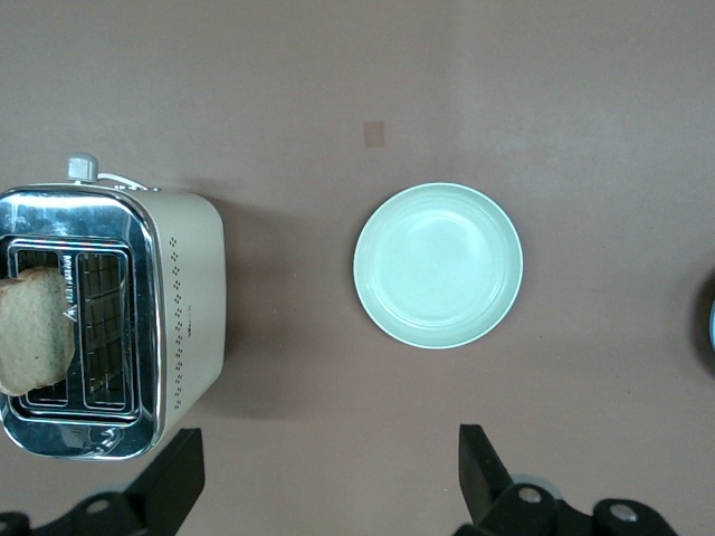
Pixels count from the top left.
- What are the camera-frame x, y, z coordinates of the toaster, in cm? The axes are x forward, y left, z up.
= [35.8, 18.5, 1.6]
- Find the displacement vector from the gripper fingertips to the bread slice, in cm, with components along the camera axes, x forward, y left, z up.
= [19.6, 26.2, 1.5]
